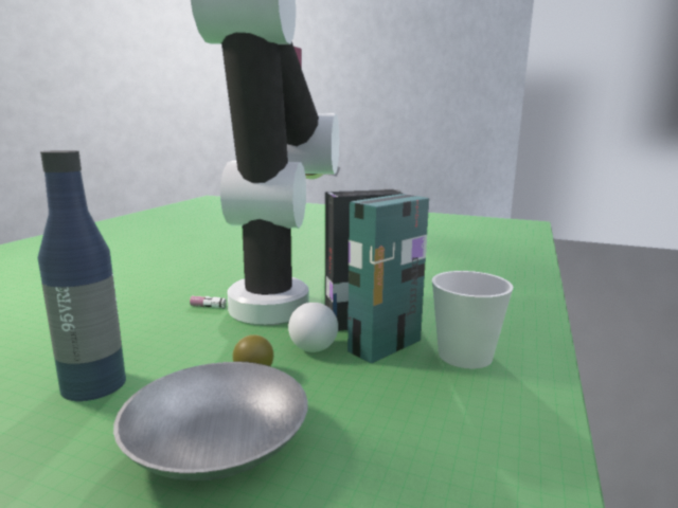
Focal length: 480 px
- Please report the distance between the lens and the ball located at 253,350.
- 48.7 centimeters
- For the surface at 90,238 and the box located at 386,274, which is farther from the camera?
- The box located at 386,274
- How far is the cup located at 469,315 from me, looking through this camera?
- 50.1 centimeters
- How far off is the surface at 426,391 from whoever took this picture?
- 48.3 centimeters
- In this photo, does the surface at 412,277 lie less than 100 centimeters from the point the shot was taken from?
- Yep
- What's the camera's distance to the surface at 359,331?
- 53.9 centimeters
